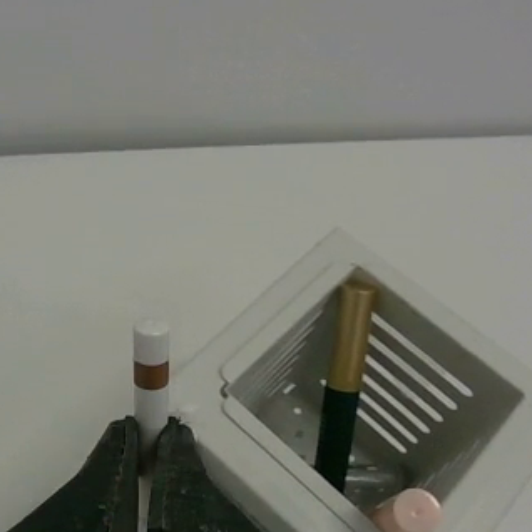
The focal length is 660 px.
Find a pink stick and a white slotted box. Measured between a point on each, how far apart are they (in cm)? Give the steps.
Pink stick: at (415, 514), depth ~ 17.6 cm
White slotted box: at (531, 402), depth ~ 22.2 cm
Difference in the image plane ~ 6.2 cm
Depth difference = 22.2 - 17.6 = 4.6 cm
Distance = sqrt(difference in the image plane**2 + depth difference**2) = sqrt(6.2**2 + 4.6**2) = 7.7 cm
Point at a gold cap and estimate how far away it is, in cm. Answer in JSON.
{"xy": [343, 380], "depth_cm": 24.8}
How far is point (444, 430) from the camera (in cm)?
26.3
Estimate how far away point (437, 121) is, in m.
0.462
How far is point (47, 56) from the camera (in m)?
0.378
